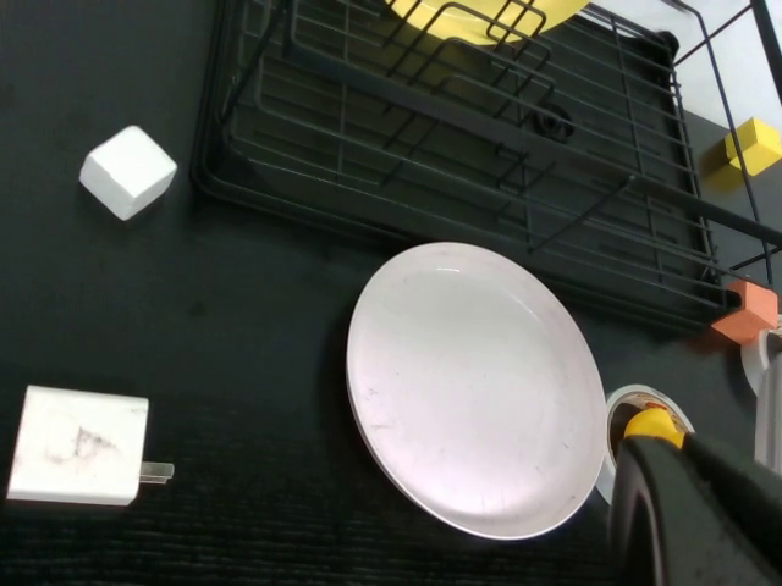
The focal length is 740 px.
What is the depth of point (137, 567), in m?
0.35
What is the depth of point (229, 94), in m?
0.46
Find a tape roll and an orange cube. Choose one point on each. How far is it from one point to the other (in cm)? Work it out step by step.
Tape roll: at (620, 401), depth ≈ 53.3 cm
Orange cube: at (745, 311), depth ≈ 60.9 cm
Gap across the image ≈ 14.1 cm
Depth gap = 60.9 - 53.3 = 7.6 cm
Distance = √(gap across the image² + depth gap²) = √(14.1² + 7.6²) = 16.0 cm
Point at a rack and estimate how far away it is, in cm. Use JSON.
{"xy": [489, 136], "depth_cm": 41.6}
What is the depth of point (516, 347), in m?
0.52
